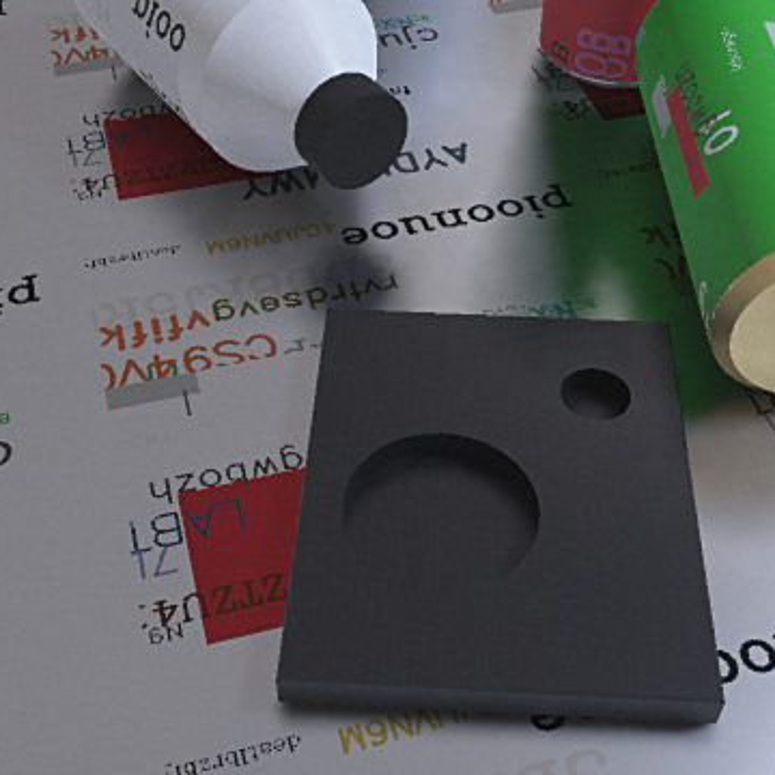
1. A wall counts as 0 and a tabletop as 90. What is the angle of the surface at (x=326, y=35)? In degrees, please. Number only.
53
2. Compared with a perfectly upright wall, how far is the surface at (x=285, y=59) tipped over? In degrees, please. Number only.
45
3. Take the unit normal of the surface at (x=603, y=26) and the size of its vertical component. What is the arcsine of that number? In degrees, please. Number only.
0
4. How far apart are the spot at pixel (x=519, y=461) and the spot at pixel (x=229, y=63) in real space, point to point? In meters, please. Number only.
0.140
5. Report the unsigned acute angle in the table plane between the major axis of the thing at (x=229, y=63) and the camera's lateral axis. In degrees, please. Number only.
55
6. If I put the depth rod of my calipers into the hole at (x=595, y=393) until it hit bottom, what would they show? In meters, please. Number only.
0.007
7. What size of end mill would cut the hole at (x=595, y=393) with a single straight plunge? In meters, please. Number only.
0.018
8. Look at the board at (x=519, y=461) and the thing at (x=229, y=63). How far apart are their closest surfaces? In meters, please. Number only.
0.039
